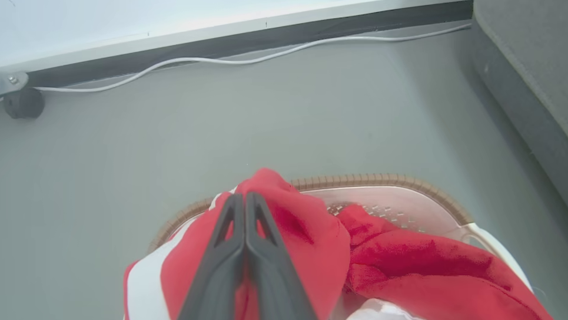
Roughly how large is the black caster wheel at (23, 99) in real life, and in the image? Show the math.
Actual size ≈ 5.2 cm
Endpoints: (23, 89), (23, 118)
Apparent size = 118 − 89 = 29 px
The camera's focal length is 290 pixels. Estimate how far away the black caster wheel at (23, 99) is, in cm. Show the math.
Depth = focal length × actual size ÷ apparent size = 290 × 5.2 ÷ 29 = 52.0 cm
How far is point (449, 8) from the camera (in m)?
0.54
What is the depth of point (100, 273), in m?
0.40
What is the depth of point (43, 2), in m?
0.42
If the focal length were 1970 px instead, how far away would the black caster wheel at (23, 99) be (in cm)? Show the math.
Depth = focal length × actual size ÷ apparent size = 1970 × 5.2 ÷ 29 = 353.2 cm
